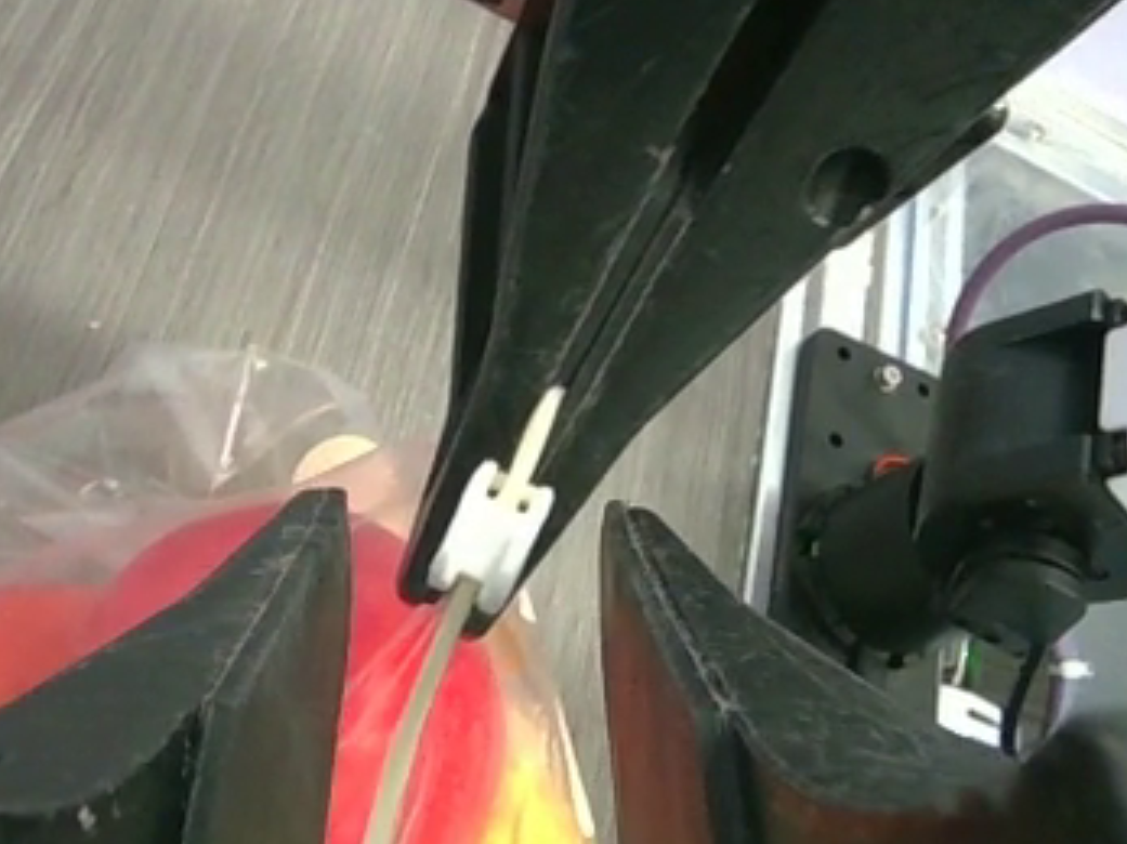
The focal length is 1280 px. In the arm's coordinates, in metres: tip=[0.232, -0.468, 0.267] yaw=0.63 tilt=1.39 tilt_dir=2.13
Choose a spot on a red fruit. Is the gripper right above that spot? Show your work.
Red fruit: pixel (456, 777)
Where the gripper would land: (432, 553)
Error right in the image ≈ 0.031 m
Error up in the image ≈ -0.012 m
Image right, in the arm's axes = (cos(yaw), sin(yaw)) = (cos(0.63), sin(0.63)) = (0.808, 0.589)
Image up, in the arm's axes = (-sin(yaw), cos(yaw)) = (-0.589, 0.808)
Move = error right · image right + error up · image up = 0.031 · (0.808, 0.589) + (-0.012) · (-0.589, 0.808) = (0.032, 0.009) m
New position = tip + move = (0.232, -0.468) + (0.032, 0.009) = (0.264, -0.459) m
Distance to move = √(0.032² + 0.009²) = 0.033 m
Lined up (within 0.02 m)? 0.033 ≥ 0.02, so no
